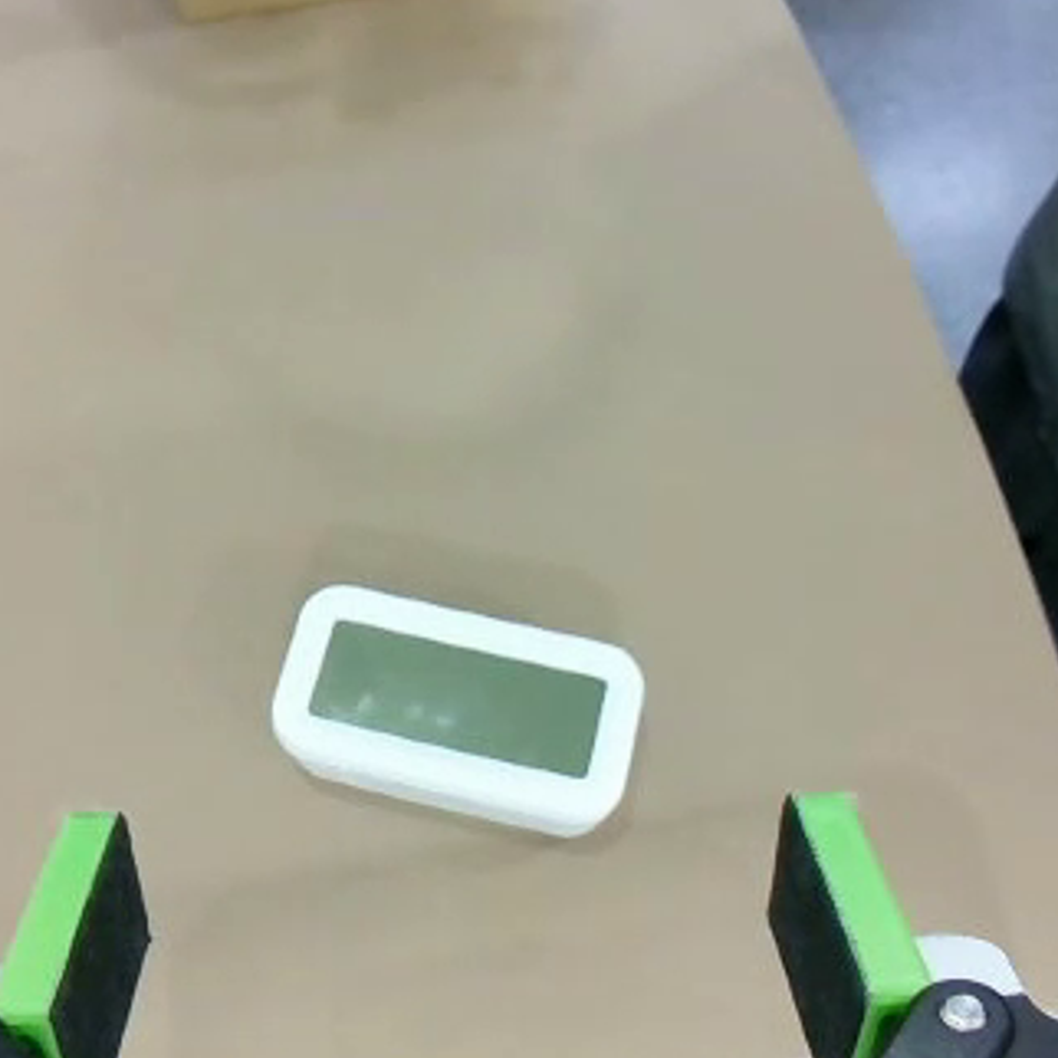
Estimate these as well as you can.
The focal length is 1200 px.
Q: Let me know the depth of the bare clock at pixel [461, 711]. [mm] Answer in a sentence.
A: The bare clock at pixel [461, 711] has a depth from the camera of 443 millimeters.
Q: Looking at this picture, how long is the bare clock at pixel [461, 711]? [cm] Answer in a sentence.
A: The maximum extent of the bare clock at pixel [461, 711] is roughly 13.6 centimeters.
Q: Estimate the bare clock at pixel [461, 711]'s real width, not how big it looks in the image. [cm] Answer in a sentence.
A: In reality, the bare clock at pixel [461, 711] is 7.5 centimeters wide.
